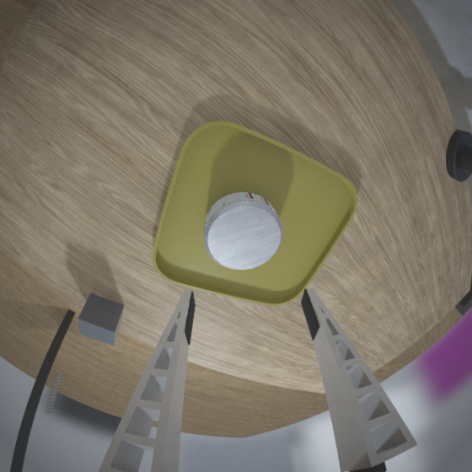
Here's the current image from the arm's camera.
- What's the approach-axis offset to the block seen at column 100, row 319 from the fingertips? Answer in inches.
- 3.4 inches.
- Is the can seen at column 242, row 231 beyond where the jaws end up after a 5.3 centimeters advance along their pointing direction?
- Yes.
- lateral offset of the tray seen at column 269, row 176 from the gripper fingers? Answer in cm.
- 3.1 centimeters right, more or less.
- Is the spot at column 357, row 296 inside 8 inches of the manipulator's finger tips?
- No.
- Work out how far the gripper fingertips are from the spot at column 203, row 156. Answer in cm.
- Distance is 15.3 centimeters.
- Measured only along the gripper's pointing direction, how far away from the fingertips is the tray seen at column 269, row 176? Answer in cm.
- 14.0 centimeters in the pointing direction.
